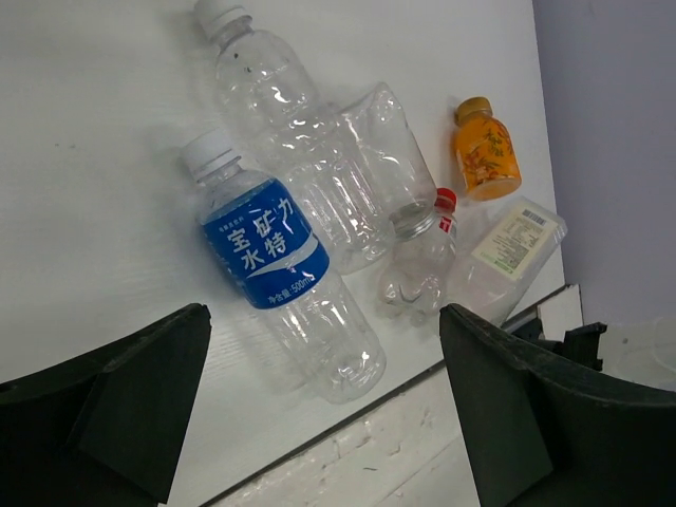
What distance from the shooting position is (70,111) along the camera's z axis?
237mm

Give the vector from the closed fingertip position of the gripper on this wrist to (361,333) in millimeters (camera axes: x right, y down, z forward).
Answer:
(22, 41, 170)

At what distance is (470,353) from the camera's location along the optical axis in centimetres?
11.2

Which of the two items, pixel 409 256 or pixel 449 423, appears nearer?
pixel 409 256

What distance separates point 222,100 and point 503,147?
31.5cm

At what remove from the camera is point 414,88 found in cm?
46.4

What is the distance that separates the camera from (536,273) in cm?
45.1

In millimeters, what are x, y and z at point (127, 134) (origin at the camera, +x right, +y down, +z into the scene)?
(-134, -78, 257)

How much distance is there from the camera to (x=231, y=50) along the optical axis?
0.928 ft

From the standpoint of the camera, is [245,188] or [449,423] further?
[449,423]

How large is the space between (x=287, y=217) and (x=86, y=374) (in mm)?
189

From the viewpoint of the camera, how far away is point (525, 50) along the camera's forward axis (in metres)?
0.68

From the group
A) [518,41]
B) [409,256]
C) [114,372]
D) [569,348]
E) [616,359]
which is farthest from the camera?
[518,41]

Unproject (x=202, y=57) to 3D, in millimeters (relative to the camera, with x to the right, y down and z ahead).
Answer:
(-99, -145, 293)

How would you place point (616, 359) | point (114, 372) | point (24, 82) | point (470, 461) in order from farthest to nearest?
point (616, 359), point (24, 82), point (470, 461), point (114, 372)

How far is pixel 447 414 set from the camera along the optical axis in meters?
0.48

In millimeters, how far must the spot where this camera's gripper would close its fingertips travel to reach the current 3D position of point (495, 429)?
72

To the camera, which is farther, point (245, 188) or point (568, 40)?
point (568, 40)

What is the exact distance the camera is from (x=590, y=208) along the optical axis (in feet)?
2.46

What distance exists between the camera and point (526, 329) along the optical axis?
0.62 metres

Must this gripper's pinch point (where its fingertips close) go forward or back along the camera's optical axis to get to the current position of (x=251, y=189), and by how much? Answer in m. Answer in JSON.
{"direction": "forward", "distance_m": 0.111}

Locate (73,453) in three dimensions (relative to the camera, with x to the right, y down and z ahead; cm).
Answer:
(-4.7, 3.4, 7.2)

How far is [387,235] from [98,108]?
22.8 cm

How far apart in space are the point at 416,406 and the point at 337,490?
0.412ft

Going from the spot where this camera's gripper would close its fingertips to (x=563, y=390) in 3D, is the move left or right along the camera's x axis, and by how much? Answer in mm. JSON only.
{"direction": "right", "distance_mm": 42}

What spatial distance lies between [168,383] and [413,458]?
388mm

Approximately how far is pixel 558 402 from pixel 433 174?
438 millimetres
